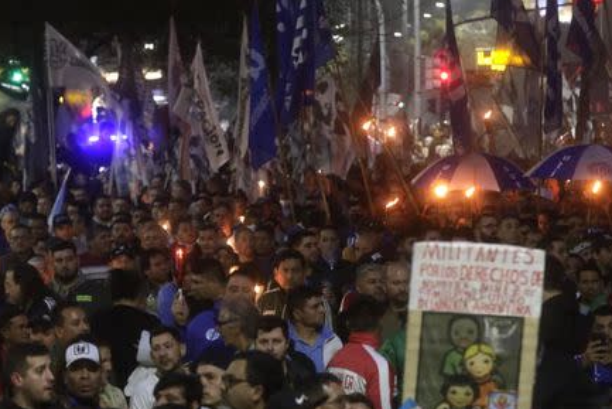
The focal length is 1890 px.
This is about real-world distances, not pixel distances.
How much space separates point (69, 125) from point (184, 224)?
4980 millimetres

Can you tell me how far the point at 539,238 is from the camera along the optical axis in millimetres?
16788

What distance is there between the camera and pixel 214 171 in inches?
958

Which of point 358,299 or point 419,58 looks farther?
point 419,58

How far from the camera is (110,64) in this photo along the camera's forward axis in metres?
55.2

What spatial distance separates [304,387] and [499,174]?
12.5 metres

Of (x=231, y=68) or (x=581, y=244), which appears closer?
(x=581, y=244)

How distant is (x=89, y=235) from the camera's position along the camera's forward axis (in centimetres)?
2168

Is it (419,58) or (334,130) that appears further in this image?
(419,58)

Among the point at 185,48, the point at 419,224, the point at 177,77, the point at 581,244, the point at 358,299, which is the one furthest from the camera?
the point at 185,48

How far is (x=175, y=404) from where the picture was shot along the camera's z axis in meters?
8.82

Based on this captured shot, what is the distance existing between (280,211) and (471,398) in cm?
1403

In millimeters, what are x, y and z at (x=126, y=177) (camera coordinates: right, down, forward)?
(-2320, -347, 24416)

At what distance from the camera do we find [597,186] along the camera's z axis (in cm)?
2375

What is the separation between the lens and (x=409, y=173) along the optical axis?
98.5 ft

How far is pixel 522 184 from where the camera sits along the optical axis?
20986 millimetres

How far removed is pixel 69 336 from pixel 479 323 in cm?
434

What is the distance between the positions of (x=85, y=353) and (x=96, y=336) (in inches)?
78.4

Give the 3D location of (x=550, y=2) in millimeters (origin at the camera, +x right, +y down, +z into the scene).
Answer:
(3390, -2802, 26176)

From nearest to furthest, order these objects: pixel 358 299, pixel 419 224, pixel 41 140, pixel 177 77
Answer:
pixel 358 299, pixel 419 224, pixel 177 77, pixel 41 140

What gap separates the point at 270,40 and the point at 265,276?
28269 mm

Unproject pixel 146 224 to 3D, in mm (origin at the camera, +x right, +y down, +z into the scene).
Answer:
(-1413, 175, 16704)

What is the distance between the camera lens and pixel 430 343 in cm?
782
